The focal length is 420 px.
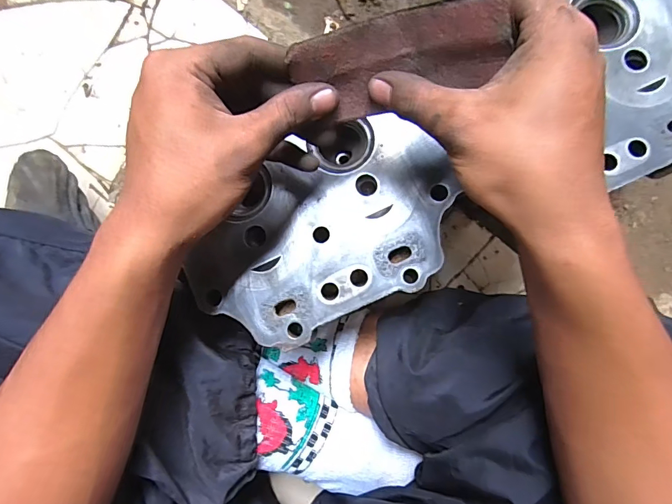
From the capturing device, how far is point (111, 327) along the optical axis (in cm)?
21.4

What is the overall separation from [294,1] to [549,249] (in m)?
0.350

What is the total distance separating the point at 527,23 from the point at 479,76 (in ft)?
0.102

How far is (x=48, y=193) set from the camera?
330 millimetres

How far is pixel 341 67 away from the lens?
0.235 m

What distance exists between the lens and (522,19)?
19.6cm

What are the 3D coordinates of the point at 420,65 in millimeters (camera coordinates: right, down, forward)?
(46, -102, 231)

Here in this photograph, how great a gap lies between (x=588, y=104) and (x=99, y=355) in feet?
0.854

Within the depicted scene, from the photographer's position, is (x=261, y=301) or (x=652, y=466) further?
(x=261, y=301)

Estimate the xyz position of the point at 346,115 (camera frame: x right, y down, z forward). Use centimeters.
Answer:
(0.6, -8.2, 25.2)

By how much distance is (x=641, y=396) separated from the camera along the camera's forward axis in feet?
0.648

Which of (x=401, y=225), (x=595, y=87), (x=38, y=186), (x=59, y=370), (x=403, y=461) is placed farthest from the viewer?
(x=403, y=461)

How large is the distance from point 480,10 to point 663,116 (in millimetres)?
183

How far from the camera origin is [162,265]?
8.56 inches

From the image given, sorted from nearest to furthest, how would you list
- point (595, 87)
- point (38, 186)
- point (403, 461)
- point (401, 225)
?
point (595, 87) < point (401, 225) < point (38, 186) < point (403, 461)

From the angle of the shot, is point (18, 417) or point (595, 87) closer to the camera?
point (595, 87)

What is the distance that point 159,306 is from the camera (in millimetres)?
234

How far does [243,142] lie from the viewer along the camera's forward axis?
21.1cm

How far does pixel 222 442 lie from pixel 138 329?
12.4 cm

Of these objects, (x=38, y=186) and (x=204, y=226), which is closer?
(x=204, y=226)

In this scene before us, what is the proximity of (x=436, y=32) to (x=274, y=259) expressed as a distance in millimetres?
172

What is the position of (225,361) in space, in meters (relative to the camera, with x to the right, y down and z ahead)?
(-0.079, 0.078, 0.302)

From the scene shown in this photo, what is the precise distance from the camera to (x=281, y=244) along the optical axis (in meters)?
0.300
